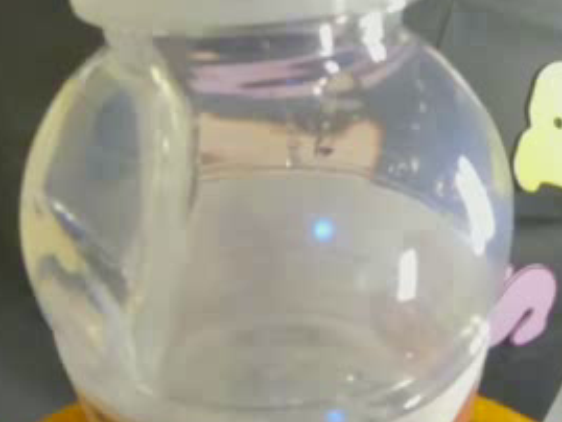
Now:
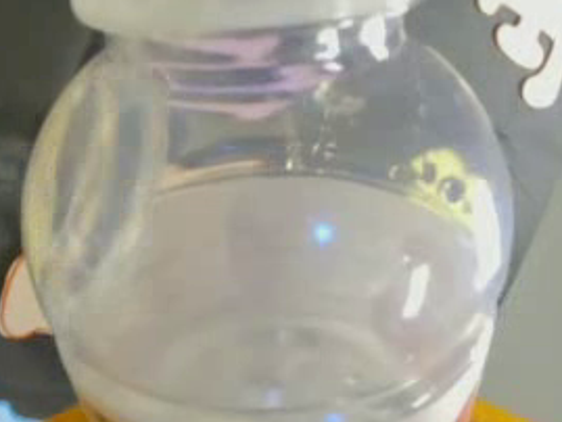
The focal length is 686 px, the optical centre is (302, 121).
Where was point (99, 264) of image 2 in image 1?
moved
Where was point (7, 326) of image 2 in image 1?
hidden
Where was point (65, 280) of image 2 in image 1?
moved
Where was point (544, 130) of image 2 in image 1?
out of view
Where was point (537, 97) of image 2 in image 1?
out of view
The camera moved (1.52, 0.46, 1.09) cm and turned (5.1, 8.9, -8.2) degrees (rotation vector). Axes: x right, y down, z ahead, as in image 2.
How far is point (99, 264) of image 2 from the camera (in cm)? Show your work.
Match in image 1: it moved, so can't triangulate
Depth by eye: about 7.8 cm
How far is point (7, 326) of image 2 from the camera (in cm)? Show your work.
Match in image 1: hidden, so can't triangulate
Depth by eye: about 76.5 cm
